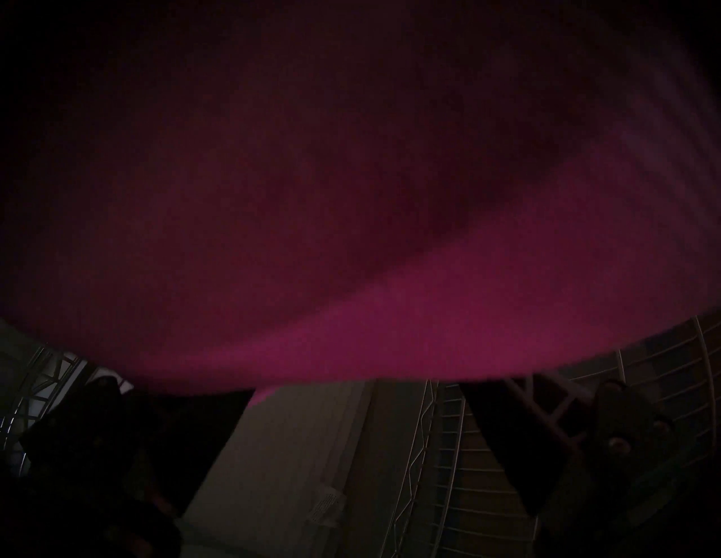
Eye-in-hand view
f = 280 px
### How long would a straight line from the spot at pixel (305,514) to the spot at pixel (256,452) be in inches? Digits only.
4.3

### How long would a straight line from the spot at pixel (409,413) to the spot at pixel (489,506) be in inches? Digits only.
6.5

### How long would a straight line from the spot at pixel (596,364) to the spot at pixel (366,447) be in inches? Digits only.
12.7

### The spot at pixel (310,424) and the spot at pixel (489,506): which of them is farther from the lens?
spot at pixel (310,424)

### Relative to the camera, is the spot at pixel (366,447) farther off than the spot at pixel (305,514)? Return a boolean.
True

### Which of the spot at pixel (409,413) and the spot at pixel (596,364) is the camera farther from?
spot at pixel (409,413)

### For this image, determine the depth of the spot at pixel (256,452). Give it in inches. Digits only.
13.0

